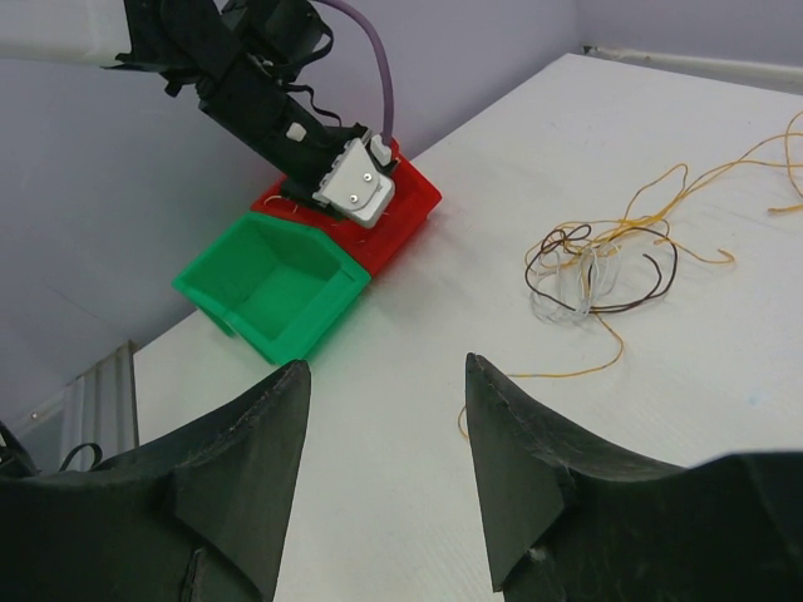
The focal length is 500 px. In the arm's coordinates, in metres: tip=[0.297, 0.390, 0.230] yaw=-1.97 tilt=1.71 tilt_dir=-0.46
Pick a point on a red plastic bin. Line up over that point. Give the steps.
Red plastic bin: pixel (372, 247)
Going straight down, the gripper lands at: (532, 594)
Gap right in the image ≈ -0.086 m
Gap up in the image ≈ 0.307 m
Image right, in the arm's axes = (cos(yaw), sin(yaw)) = (cos(-1.97), sin(-1.97)) = (-0.389, -0.921)
Image up, in the arm's axes = (-sin(yaw), cos(yaw)) = (0.921, -0.389)
Move = gap right · image right + gap up · image up = -0.086 · (-0.389, -0.921) + 0.307 · (0.921, -0.389) = (0.316, -0.040) m
Target = tip + move = (0.297, 0.390) + (0.316, -0.040) = (0.613, 0.350) m
Length of the move = √(0.316² + (-0.040)²) = 0.319 m
Lined up before moving (within 0.02 m)? 0.319 ≥ 0.02, so no
